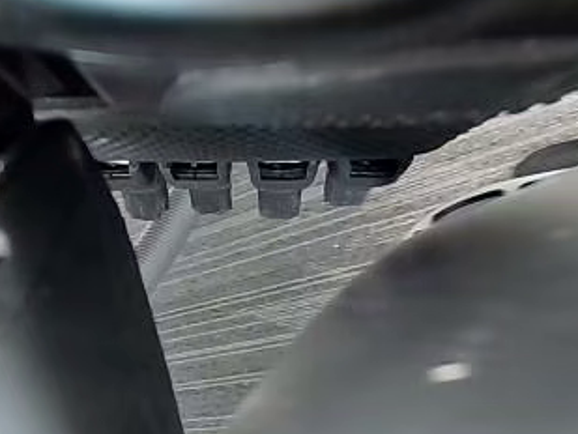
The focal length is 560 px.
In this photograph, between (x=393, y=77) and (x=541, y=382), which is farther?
(x=541, y=382)

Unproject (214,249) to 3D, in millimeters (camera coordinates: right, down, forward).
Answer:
(-107, 47, 800)

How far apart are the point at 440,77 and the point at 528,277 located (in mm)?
75

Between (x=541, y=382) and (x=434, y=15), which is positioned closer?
(x=434, y=15)

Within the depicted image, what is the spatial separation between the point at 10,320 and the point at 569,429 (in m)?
0.082

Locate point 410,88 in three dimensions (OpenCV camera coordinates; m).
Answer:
(0.013, -0.013, 0.064)

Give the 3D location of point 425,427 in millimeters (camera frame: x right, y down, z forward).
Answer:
(22, 34, 88)

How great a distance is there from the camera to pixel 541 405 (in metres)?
0.091

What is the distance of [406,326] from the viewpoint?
0.368 ft

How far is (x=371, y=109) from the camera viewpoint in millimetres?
68

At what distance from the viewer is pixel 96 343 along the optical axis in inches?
2.14

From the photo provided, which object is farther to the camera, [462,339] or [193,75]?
[462,339]

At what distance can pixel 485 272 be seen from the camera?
0.127 meters

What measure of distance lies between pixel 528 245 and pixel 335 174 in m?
0.054

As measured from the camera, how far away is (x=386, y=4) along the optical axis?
5.3 centimetres

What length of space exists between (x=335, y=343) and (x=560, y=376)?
0.126 feet

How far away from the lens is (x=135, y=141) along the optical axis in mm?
81

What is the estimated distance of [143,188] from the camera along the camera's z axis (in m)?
0.112

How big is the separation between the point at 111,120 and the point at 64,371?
0.034 metres

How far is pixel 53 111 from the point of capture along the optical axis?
6.6 centimetres
